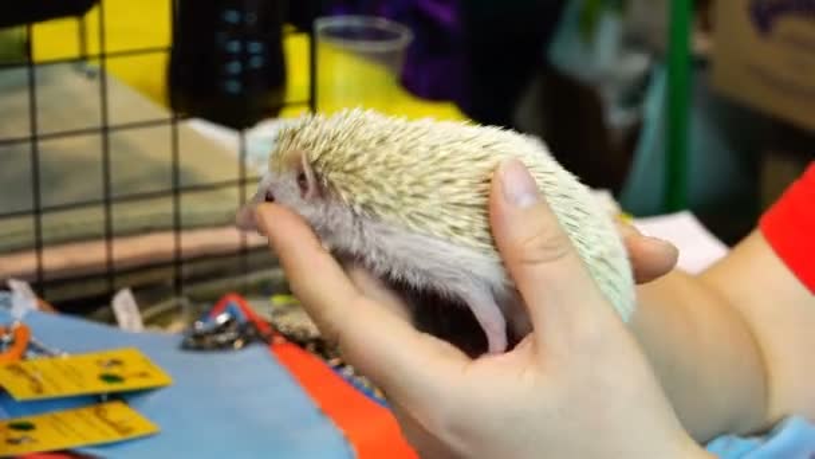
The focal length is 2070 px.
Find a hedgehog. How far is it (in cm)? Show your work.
Pixel: (433, 210)
Endpoints: (270, 156), (632, 277)
Size in pixels = √((632 − 270)² + (277 − 156)²) = 382 px
Physical size ≈ 15.0 cm
Depth = focal length × physical size ÷ size in pixels = 2070 × 15.0 ÷ 382 = 81.3 cm
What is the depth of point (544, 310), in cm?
79.2
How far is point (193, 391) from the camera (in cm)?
100.6
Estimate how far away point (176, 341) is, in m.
1.07
